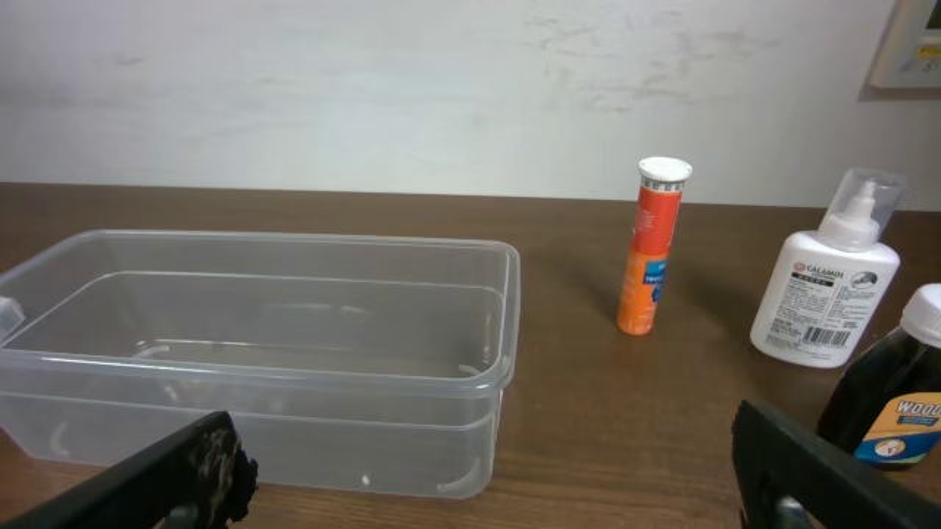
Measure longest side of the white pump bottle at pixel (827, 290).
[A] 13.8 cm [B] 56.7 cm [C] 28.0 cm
A
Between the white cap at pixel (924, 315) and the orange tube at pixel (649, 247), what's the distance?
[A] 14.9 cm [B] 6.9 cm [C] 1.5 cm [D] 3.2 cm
A
